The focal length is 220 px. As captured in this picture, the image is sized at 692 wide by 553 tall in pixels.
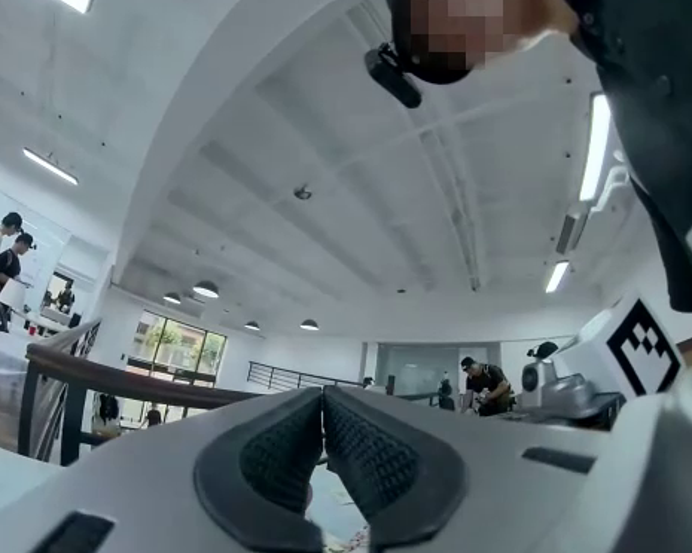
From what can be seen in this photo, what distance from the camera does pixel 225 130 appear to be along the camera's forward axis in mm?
2478

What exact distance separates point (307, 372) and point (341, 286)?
10.115 feet

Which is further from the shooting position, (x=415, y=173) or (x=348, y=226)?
(x=348, y=226)

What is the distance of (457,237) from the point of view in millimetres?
3680

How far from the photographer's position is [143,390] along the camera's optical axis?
534mm

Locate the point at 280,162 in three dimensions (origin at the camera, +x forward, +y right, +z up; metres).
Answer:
(2.986, -0.927, 1.675)

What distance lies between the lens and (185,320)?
6989 millimetres

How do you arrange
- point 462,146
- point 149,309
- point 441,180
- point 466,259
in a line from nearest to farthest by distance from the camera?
point 462,146
point 441,180
point 466,259
point 149,309

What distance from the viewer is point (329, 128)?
2407 mm

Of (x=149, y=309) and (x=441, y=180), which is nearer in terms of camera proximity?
(x=441, y=180)

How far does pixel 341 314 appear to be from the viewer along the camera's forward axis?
734.9 centimetres

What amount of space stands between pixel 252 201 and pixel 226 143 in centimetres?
118.4

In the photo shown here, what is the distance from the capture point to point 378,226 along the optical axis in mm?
3798

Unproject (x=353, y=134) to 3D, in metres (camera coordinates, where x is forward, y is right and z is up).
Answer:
(2.454, 0.114, 1.708)

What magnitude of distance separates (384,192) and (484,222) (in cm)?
169.0

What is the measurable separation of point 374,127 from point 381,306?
540.1cm

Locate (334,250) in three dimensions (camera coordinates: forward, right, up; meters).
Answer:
(5.057, -0.267, 0.596)

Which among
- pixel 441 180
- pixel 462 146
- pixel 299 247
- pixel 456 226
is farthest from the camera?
pixel 299 247

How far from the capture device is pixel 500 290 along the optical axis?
5.52 meters

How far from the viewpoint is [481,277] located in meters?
4.88

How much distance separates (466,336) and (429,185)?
14.460 ft

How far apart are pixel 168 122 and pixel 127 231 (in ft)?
6.74

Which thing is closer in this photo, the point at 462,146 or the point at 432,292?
the point at 462,146
